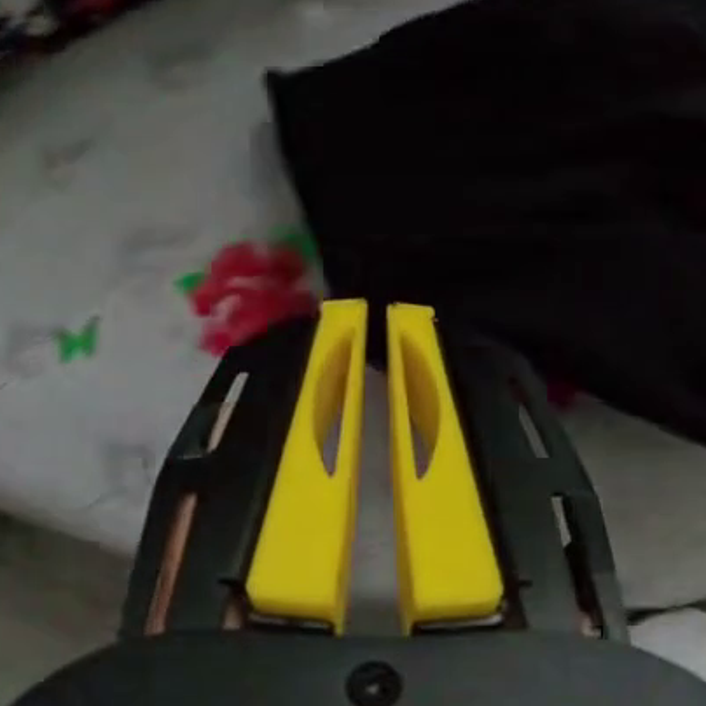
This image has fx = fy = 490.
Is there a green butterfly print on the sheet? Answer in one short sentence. Yes, there is a green butterfly print on the sheet.
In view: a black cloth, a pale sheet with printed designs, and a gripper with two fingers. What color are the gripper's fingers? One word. Yellow
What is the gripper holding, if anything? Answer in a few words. Nothing between its fingers
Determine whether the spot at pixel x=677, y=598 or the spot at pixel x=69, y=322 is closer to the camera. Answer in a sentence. The spot at pixel x=677, y=598 is closest.
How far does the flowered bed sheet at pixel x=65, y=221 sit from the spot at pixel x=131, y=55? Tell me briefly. approx 148 millimeters
